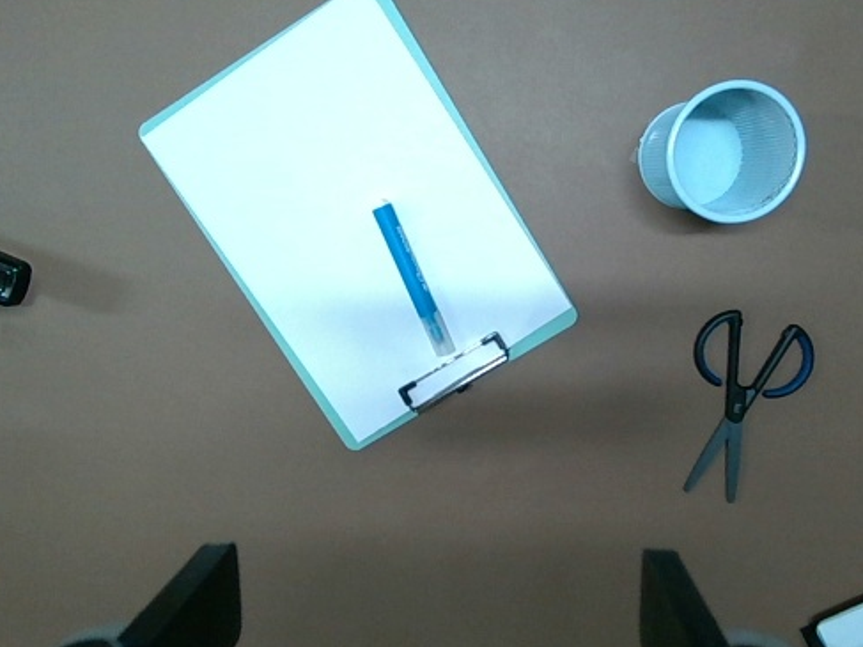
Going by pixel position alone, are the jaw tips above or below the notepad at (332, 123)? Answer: Below.
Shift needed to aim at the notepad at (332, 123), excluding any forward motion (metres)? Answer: 0.109 to the left; 0.166 up
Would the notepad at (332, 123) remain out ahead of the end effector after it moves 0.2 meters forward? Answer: Yep.
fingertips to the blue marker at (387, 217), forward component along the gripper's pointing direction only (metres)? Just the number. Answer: 0.379
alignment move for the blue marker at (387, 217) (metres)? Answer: 0.066 to the left; 0.094 up
